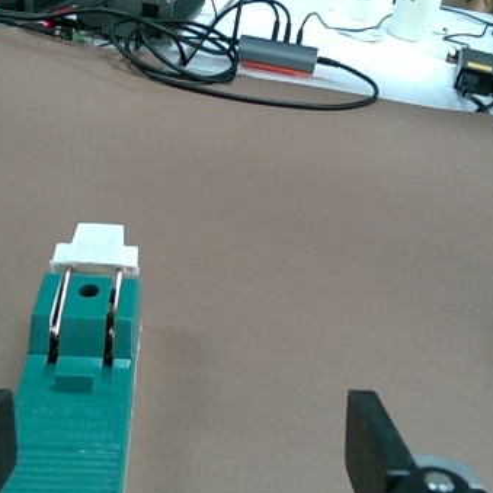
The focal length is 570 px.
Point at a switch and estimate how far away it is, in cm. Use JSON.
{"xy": [82, 413], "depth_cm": 20.7}
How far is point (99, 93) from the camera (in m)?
0.538
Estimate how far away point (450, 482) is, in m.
0.104
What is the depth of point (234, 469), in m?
0.230
